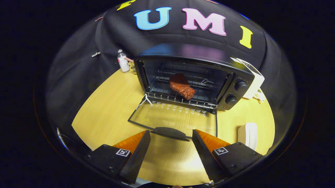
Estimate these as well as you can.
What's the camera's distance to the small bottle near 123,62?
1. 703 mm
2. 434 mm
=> 2
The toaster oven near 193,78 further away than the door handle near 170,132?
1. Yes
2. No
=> 1
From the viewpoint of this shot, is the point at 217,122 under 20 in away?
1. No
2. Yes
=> 2
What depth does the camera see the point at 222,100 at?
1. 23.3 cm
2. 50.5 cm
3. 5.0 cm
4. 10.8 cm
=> 1
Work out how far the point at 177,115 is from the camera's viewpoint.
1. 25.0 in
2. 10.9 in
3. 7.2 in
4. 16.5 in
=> 2
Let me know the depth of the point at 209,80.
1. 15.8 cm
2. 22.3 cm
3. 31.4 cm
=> 3
